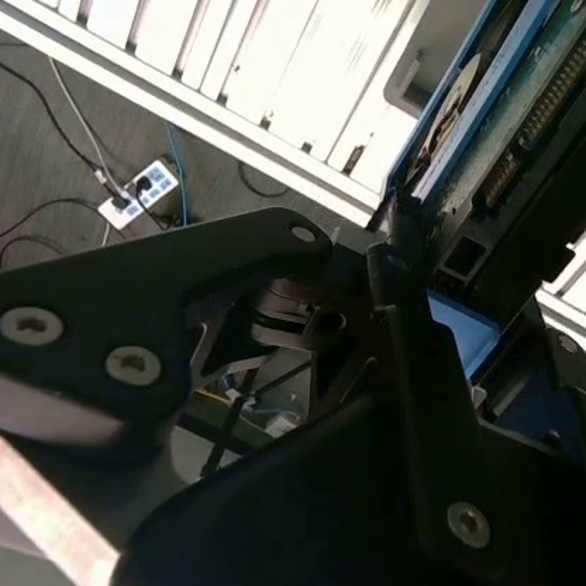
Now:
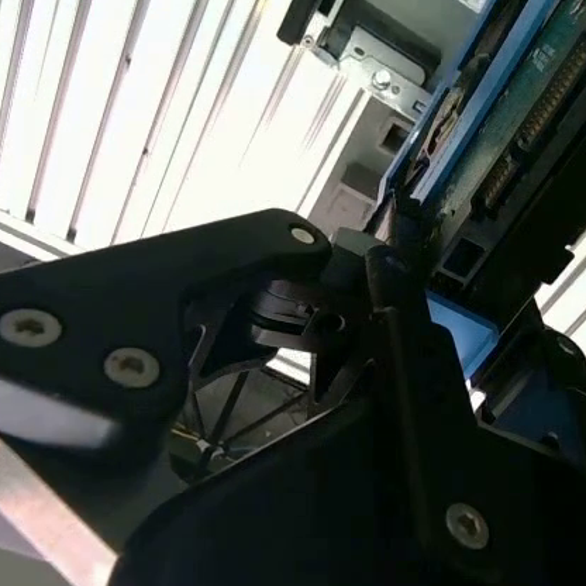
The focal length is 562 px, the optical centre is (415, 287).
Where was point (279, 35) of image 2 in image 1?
out of view
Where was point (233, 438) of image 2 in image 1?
[263, 391]
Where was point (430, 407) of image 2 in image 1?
on the gripper
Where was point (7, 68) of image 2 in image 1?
out of view
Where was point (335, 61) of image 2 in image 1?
out of view
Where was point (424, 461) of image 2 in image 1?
on the gripper
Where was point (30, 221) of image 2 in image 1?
[82, 26]
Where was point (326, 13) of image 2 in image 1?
out of view
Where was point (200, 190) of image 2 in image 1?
out of view
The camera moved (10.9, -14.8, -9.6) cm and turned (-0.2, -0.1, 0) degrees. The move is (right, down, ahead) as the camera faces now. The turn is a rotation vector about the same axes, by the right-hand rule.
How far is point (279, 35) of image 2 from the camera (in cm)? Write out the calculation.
In image 1: out of view, so can't triangulate
Depth by eye ≈ 28.1 cm
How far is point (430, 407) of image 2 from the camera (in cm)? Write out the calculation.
In image 1: it moves with the camera, so can't triangulate
Depth by eye ≈ 7.9 cm
